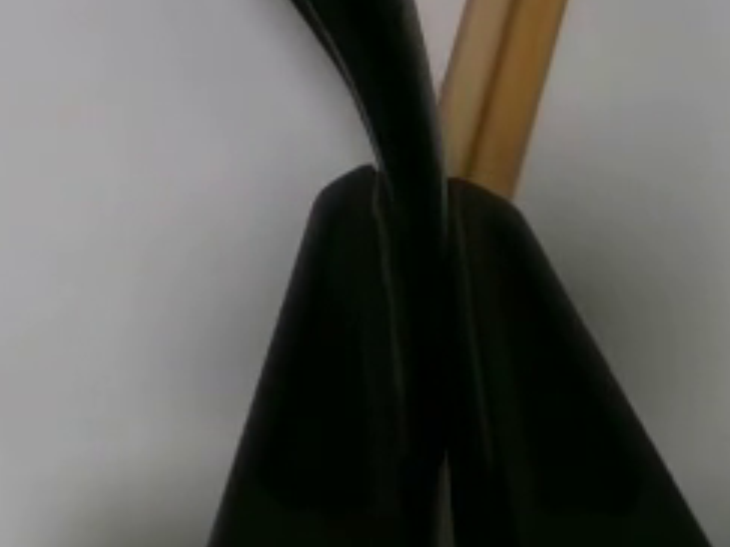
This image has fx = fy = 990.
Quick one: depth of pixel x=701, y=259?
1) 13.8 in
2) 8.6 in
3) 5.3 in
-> 3)
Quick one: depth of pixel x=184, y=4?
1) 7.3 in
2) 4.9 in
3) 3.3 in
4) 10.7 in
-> 2)
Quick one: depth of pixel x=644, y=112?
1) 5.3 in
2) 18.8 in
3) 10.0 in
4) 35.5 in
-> 1)
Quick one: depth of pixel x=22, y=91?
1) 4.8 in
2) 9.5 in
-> 1)
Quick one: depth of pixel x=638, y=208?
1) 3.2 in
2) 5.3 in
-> 2)
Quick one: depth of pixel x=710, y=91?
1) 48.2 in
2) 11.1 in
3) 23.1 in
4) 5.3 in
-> 4)
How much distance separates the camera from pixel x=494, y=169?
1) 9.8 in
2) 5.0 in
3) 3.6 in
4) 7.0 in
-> 2)
